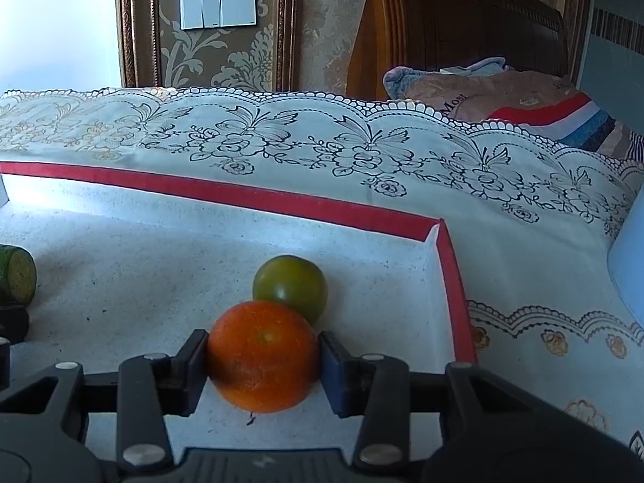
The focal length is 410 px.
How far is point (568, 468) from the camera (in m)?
0.043
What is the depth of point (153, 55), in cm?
71.9
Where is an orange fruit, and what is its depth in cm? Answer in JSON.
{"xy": [264, 356], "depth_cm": 12.1}
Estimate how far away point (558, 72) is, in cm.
164.4
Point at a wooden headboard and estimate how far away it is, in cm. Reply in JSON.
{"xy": [432, 13], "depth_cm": 97.2}
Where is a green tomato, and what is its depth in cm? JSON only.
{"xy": [288, 280], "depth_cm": 17.1}
